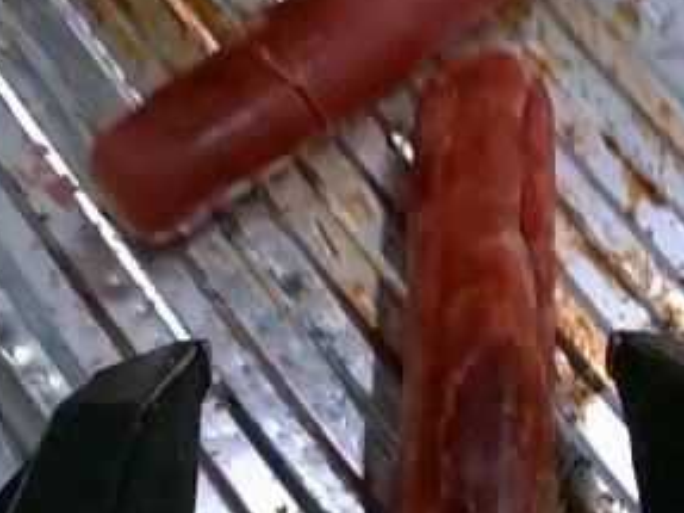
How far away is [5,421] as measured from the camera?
4.30 inches

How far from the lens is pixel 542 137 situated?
11.8 centimetres

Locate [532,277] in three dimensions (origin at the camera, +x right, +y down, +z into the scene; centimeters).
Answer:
(2.2, 0.2, 10.9)

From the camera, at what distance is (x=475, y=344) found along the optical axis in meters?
0.103

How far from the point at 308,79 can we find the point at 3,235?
0.140 ft

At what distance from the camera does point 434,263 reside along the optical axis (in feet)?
0.361

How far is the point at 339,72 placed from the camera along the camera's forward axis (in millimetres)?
121

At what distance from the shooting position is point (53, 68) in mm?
127

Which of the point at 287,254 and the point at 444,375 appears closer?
the point at 444,375

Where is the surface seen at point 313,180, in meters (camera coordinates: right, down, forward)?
(-0.004, -0.010, 0.127)

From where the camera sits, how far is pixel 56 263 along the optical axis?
0.118m

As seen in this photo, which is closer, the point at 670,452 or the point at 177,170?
the point at 670,452

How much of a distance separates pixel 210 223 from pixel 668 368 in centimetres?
6.0

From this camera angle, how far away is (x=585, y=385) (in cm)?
12.1

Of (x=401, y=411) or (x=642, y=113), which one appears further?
(x=642, y=113)

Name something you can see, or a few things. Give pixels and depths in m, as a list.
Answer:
- sausage (465, 478): 0.098 m

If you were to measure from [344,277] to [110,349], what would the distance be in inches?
1.21
